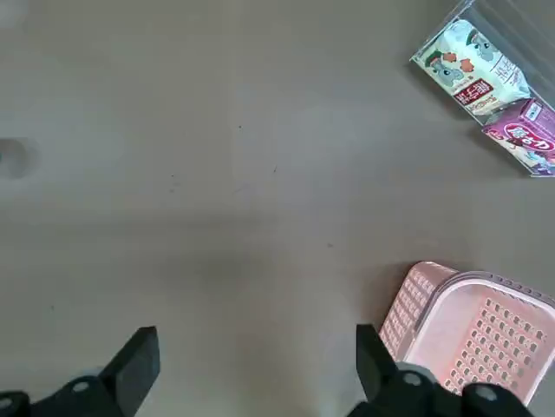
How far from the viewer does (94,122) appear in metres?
0.62

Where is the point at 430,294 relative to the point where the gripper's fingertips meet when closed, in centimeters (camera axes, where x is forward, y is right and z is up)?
(36.0, 24.3, -7.6)

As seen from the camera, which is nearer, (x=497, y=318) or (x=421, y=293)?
(x=421, y=293)

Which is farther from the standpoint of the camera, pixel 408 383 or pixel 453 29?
pixel 453 29

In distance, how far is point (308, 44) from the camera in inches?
23.52

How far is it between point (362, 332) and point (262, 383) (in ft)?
2.08

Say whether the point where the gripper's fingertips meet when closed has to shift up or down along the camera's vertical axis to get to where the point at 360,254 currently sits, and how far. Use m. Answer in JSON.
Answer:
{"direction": "down", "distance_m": 0.030}

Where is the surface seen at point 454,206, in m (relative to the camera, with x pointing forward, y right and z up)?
(0.631, 0.333, 0.007)

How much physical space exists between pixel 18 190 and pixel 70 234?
0.13 m

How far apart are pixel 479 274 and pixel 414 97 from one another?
0.33 m

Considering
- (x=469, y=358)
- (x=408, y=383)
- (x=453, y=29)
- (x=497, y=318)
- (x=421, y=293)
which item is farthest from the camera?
(x=469, y=358)

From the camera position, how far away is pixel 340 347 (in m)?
0.67

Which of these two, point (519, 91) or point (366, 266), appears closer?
point (519, 91)

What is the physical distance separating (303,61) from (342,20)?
96 millimetres

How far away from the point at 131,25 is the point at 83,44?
95mm

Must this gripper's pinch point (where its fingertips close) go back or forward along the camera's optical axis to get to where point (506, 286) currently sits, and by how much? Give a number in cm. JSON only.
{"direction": "forward", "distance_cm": 31.5}

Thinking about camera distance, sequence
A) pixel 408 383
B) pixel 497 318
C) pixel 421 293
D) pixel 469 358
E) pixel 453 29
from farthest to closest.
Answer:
pixel 469 358 → pixel 497 318 → pixel 421 293 → pixel 453 29 → pixel 408 383

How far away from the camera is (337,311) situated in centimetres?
66.4

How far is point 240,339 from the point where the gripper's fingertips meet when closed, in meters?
0.56

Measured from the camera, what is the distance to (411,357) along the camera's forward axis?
1.701 feet

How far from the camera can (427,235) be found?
2.100 ft

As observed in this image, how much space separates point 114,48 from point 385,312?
2.341 feet

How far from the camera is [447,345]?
66.2cm

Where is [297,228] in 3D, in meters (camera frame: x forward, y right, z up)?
(0.642, 0.035, -0.034)

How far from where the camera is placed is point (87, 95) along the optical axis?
616 mm

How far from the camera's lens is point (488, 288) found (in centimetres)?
63.5

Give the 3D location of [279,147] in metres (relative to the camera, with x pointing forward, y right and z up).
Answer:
(0.622, 0.002, 0.116)
